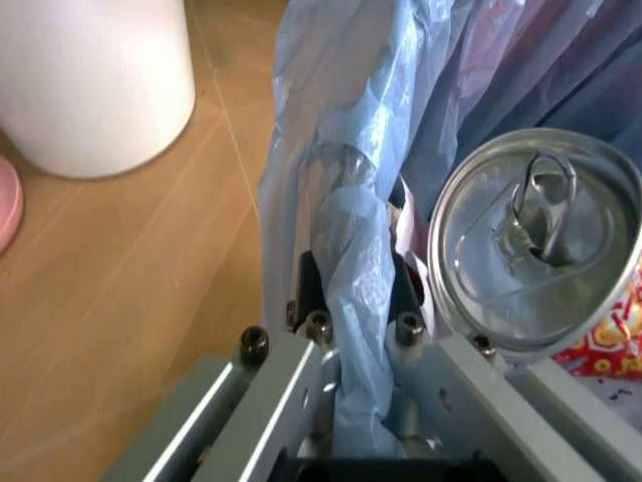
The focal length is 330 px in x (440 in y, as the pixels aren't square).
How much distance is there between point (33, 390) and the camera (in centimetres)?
42.7

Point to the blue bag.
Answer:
(340,201)

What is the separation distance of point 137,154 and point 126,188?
0.068 m

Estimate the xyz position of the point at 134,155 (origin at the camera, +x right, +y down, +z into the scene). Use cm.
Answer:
(-30.5, -10.8, 53.7)

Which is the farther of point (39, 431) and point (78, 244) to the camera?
point (78, 244)

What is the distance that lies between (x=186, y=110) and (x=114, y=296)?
266mm

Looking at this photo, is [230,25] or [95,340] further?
[230,25]

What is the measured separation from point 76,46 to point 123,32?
0.056 meters

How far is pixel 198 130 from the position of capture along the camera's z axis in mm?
660

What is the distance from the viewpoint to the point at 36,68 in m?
0.404

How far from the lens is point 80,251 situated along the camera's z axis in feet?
1.692

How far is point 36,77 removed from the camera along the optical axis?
1.351 feet

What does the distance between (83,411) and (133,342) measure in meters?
0.084

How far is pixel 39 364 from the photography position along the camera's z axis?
1.446ft

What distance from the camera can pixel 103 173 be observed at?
0.532 meters

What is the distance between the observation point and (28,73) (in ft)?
1.334

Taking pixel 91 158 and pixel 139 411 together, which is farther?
pixel 91 158

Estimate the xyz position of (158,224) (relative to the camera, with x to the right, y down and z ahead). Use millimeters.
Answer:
(-274, -22, 556)
